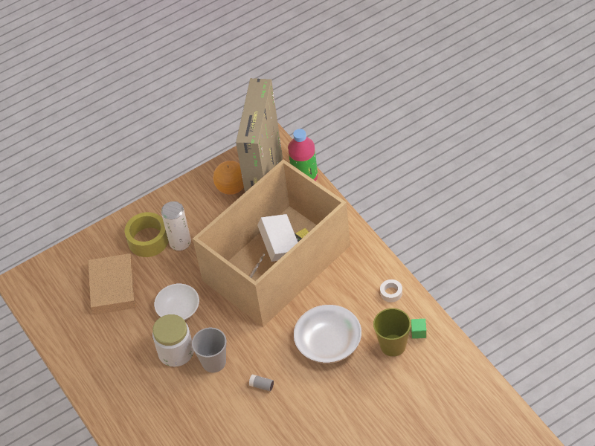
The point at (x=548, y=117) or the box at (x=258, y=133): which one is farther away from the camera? point at (x=548, y=117)
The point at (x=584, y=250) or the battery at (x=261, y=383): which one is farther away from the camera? point at (x=584, y=250)
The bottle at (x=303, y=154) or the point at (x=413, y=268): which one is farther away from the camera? point at (x=413, y=268)
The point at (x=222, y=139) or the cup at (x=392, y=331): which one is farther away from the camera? point at (x=222, y=139)
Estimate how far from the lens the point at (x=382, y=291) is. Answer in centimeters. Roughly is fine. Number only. 334
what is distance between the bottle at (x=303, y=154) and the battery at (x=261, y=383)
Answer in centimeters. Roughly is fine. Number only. 59
